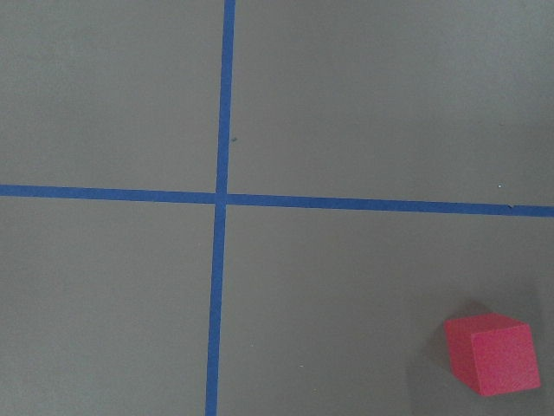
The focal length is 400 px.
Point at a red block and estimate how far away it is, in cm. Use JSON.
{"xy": [491, 348], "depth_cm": 31.4}
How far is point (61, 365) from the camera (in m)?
0.355
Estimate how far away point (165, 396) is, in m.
0.356
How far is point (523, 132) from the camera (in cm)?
37.8
